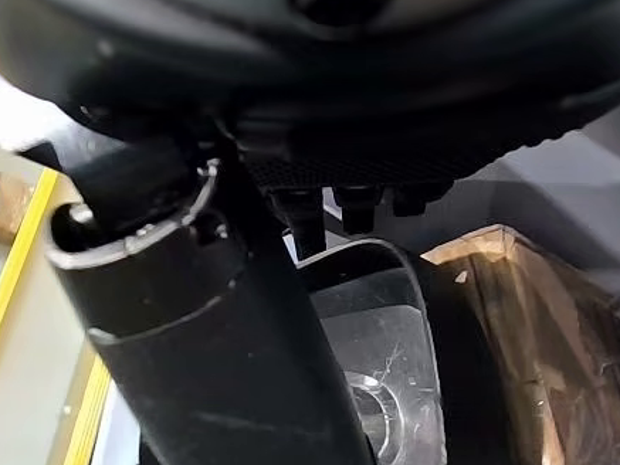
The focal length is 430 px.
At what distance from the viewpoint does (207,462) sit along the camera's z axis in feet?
0.214

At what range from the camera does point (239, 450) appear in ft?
0.214

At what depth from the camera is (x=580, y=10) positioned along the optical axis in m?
0.047

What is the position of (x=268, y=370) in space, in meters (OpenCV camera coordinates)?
(-0.006, 0.021, 0.063)

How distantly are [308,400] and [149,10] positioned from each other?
0.055m

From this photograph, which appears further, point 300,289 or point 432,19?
point 300,289

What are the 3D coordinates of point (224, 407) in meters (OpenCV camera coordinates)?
(-0.013, 0.027, 0.063)

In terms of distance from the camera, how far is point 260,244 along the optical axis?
0.206ft

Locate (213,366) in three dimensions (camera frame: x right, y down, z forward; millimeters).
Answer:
(-14, 20, 61)

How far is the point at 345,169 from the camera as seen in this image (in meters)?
0.064

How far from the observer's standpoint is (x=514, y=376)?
0.529 ft

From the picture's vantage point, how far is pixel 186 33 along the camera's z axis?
0.155ft

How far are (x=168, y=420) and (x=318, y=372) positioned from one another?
0.080 ft

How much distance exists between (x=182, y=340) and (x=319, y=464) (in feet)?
0.104

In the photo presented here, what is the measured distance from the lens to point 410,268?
0.168m

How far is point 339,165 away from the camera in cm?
6.3

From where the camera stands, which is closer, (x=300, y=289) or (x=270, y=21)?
(x=270, y=21)

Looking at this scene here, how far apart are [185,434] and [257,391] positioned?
13 millimetres

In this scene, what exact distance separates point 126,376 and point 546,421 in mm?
152
